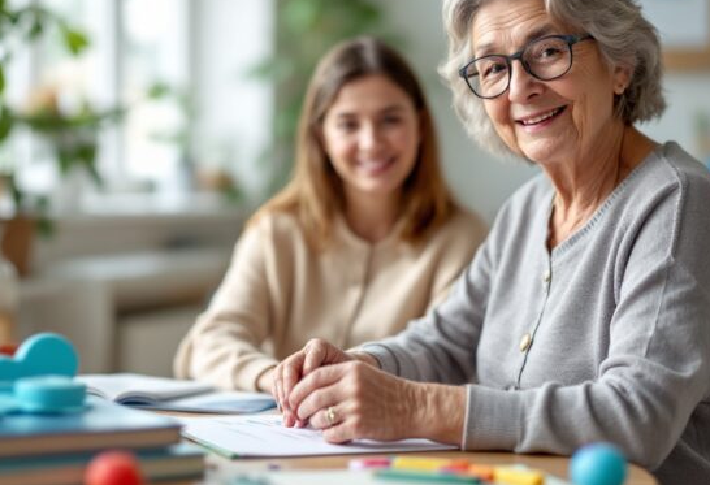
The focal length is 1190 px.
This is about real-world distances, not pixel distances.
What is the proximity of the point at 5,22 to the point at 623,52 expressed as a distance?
2052 mm

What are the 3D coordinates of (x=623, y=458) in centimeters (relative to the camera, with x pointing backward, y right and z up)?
(-124, 28, -22)

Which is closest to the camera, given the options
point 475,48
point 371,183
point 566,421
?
point 566,421

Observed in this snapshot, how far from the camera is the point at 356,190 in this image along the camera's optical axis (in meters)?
2.64

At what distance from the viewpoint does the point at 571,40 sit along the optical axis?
5.39 ft

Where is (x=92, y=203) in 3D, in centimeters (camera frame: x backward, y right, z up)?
(-472, -104, 15)

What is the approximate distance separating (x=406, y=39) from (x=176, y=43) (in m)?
1.07

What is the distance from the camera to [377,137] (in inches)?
101

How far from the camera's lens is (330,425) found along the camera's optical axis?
4.72 feet

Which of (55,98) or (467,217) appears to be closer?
(467,217)

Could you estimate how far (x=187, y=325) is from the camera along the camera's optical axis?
174 inches

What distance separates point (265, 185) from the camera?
5.27 metres

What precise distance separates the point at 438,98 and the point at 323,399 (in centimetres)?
423

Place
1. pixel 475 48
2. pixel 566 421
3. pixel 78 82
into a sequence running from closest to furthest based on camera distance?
pixel 566 421
pixel 475 48
pixel 78 82

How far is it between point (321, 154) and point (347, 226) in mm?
186

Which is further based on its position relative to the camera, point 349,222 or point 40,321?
point 40,321

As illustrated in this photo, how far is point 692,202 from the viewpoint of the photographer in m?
1.51

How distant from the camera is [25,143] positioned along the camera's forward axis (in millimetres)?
4394

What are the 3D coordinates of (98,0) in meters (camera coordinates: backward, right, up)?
(-4.86, -1.05, 0.99)

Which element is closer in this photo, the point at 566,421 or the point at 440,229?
the point at 566,421

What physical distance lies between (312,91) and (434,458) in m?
1.46

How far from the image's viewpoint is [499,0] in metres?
1.69

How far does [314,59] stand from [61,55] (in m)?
1.19
